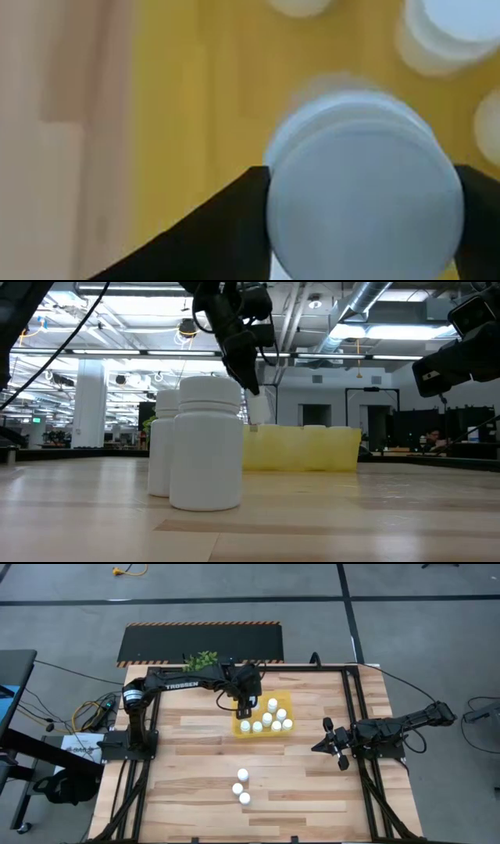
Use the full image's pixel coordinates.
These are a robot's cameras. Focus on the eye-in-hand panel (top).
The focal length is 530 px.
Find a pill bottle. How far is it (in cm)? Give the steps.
Position in the image: (362, 207)
Edges: (268, 204), (462, 194)
Size in pixels = √((462 − 268)² + (204 − 194)²) = 194 px
Physical size ≈ 3.4 cm
Depth = focal length × physical size / size in pixels = 530 × 3.4 / 194 = 9.3 cm
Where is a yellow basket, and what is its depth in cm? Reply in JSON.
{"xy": [185, 46], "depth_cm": 25.4}
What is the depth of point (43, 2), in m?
0.26
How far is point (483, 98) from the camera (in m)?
0.24
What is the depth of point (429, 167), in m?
0.09
